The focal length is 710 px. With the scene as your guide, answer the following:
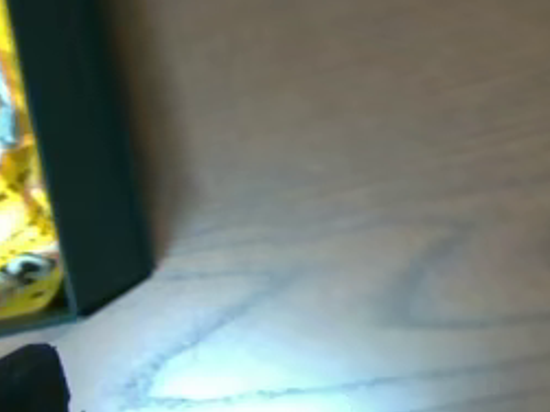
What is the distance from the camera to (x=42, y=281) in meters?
0.347

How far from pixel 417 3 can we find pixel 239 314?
182mm

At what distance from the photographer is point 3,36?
323mm

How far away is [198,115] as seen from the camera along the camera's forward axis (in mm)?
369

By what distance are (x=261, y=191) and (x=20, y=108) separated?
11.6 cm

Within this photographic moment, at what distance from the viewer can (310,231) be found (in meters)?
0.366

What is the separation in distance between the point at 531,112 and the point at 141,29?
0.660 ft

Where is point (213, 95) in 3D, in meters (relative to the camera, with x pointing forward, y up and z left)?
(0.367, 0.056, 0.029)

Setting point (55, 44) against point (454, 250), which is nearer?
point (55, 44)

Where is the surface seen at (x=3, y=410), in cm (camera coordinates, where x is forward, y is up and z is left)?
(9.0, -2.3, 3.0)

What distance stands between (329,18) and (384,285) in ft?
0.452

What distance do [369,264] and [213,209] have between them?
84mm

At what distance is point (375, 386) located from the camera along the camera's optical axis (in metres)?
0.370

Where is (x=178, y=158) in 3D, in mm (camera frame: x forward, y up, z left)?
(374, 25, 47)

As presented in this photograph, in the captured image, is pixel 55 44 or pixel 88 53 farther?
pixel 88 53

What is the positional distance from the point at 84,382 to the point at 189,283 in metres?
0.075

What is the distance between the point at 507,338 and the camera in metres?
0.355

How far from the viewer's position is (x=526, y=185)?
1.125ft

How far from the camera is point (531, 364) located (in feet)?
1.161

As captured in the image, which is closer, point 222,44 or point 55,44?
point 55,44

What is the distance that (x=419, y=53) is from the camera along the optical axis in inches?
13.59
